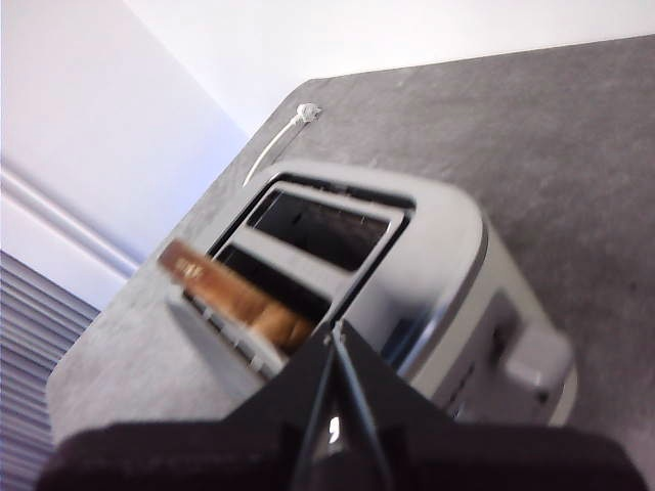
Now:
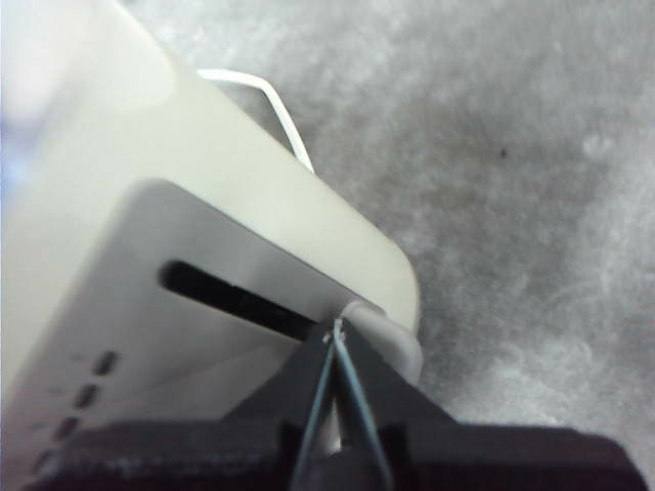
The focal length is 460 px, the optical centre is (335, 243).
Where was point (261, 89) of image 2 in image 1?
hidden
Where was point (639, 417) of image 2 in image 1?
out of view
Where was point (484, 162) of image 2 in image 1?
[618, 290]
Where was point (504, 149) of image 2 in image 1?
[633, 284]
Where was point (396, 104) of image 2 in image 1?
[547, 240]
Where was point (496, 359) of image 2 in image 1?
[629, 424]
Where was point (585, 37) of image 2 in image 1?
out of view
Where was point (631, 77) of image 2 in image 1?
out of view
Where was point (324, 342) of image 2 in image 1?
on the gripper
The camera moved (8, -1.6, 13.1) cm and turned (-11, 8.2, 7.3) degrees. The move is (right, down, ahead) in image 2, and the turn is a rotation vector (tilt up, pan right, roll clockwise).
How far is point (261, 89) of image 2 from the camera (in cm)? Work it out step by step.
Match in image 1: hidden, so can't triangulate
Depth ≈ 37.3 cm
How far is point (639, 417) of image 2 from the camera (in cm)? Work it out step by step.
Match in image 1: out of view, so can't triangulate
Depth ≈ 15.7 cm
